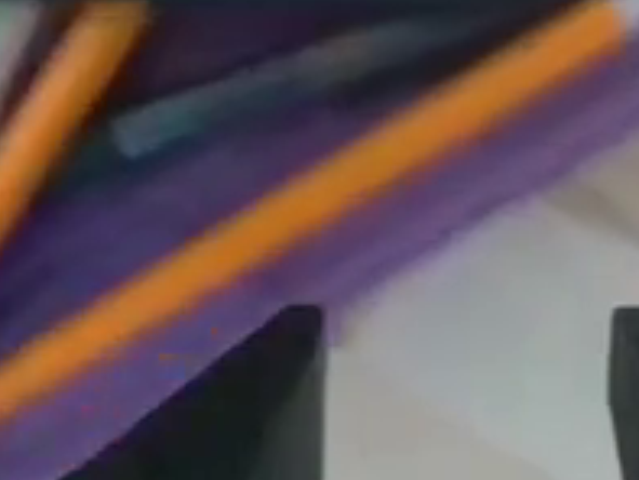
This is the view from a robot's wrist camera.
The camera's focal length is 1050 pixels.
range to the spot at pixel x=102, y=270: 16.7cm
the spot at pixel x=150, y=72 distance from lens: 15.6cm
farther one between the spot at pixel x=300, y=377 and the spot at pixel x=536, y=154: the spot at pixel x=536, y=154
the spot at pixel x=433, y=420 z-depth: 17.3cm
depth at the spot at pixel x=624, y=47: 15.3cm
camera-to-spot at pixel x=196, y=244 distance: 15.8cm
